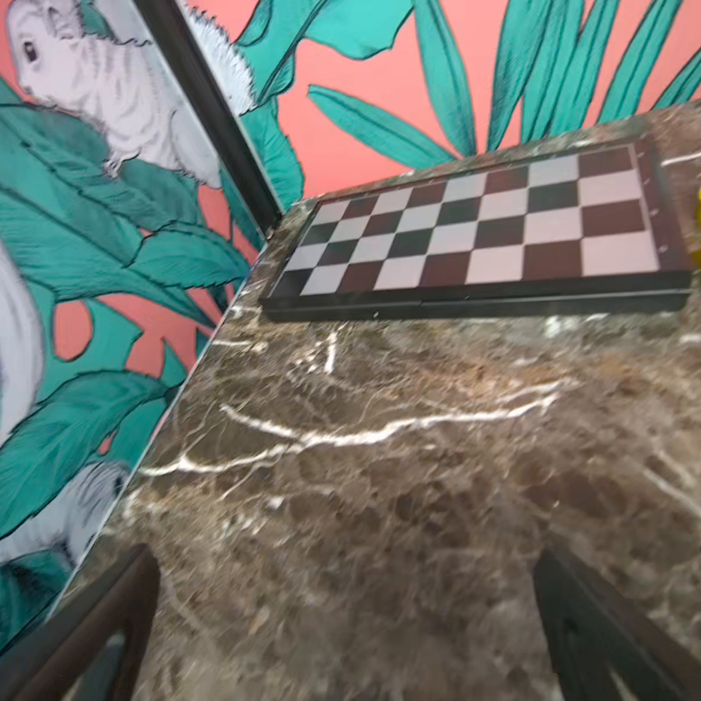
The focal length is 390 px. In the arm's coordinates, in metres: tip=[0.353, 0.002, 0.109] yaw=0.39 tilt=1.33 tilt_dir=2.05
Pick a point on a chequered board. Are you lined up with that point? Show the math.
Chequered board: pixel (549, 217)
Spot straight below the gripper: (430, 660)
Offset right in the image ≈ 0.121 m
Offset up in the image ≈ 0.209 m
Image right, in the arm's axes = (cos(yaw), sin(yaw)) = (cos(0.39), sin(0.39)) = (0.925, 0.380)
Image up, in the arm's axes = (-sin(yaw), cos(yaw)) = (-0.380, 0.925)
Move = offset right × image right + offset up × image up = 0.121 × (0.925, 0.380) + 0.209 × (-0.380, 0.925) = (0.033, 0.239) m
Target = tip + move = (0.353, 0.002) + (0.033, 0.239) = (0.386, 0.241) m
Length of the move = √(0.033² + 0.239²) = 0.241 m
Lined up (within 0.02 m)? 0.241 ≥ 0.02, so no
